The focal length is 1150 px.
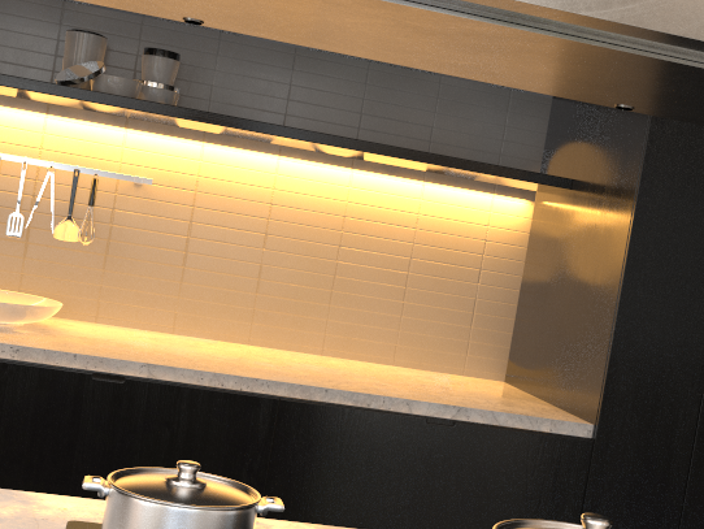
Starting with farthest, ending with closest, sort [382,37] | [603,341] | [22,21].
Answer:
1. [22,21]
2. [603,341]
3. [382,37]

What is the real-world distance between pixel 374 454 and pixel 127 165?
1610mm

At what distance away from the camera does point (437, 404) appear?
12.6 ft

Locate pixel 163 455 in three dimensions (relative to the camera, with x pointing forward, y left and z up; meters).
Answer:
(3.65, 0.60, -0.60)

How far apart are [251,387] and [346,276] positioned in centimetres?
114

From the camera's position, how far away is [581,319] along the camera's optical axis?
4193mm

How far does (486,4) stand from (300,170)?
352cm

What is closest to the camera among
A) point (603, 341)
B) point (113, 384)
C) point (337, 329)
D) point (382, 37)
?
point (382, 37)

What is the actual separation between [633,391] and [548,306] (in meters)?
0.69

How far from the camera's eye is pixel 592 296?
412 cm

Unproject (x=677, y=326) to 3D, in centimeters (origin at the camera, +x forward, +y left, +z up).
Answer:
(394, -112, -21)

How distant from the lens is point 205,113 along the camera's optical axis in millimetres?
4224

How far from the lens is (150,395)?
3.63 metres

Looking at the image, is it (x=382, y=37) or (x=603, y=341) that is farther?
(x=603, y=341)

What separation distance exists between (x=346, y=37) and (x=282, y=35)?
0.11 m

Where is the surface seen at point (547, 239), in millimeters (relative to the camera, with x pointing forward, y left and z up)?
(4666, -794, 100)

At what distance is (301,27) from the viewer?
1478mm

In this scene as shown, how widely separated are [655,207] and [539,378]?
925 millimetres

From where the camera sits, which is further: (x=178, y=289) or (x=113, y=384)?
(x=178, y=289)

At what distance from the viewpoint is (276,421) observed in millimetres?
3721

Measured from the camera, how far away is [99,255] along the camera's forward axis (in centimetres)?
457

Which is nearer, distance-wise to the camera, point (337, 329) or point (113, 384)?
point (113, 384)

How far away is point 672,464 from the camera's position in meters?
3.97
